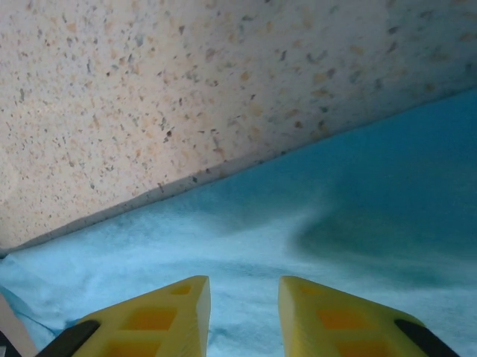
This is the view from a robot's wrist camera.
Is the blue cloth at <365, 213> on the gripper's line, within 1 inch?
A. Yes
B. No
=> B
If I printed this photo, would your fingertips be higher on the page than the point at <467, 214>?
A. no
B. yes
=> A
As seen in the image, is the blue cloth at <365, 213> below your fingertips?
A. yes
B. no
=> B
